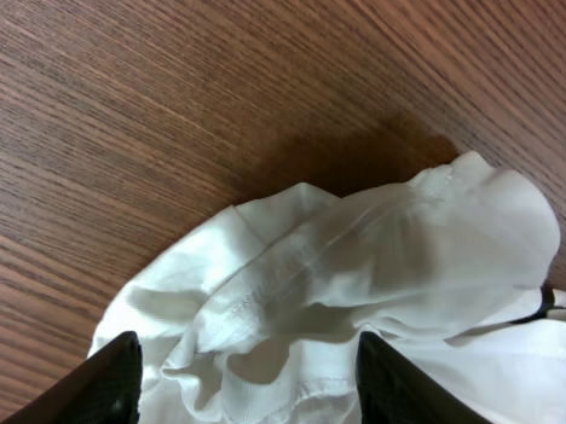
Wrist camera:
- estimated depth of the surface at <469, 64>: 0.139 m.
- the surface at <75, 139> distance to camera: 0.116 m.
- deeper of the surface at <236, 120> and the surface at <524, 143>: The surface at <524, 143>.
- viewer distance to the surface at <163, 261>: 0.135 m.
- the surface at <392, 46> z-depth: 0.130 m.
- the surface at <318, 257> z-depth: 0.131 m.
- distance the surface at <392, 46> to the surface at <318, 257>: 0.073 m.
